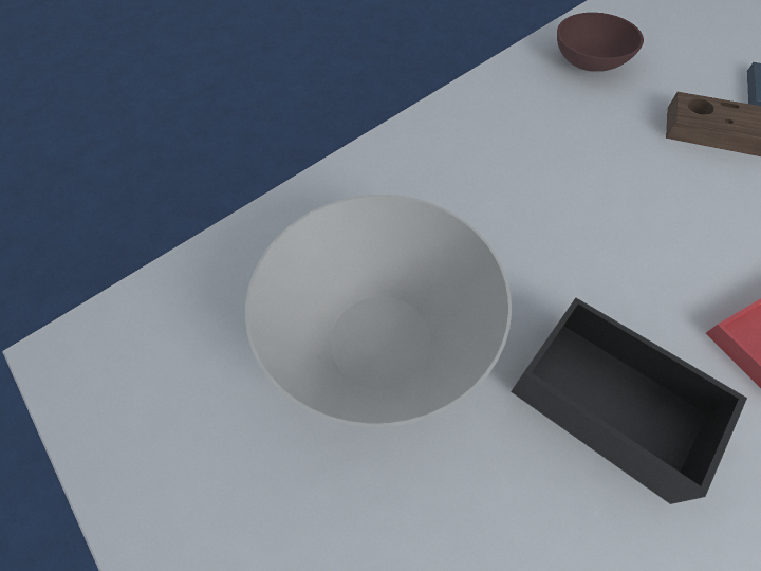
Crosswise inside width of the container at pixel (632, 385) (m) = 0.068
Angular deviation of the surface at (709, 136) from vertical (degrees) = 0
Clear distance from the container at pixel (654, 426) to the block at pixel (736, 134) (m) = 0.264
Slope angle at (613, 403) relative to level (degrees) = 0
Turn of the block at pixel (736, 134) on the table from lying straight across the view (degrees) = 20
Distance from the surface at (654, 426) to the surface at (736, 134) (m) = 0.324
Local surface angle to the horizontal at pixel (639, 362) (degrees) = 90
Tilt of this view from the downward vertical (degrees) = 31
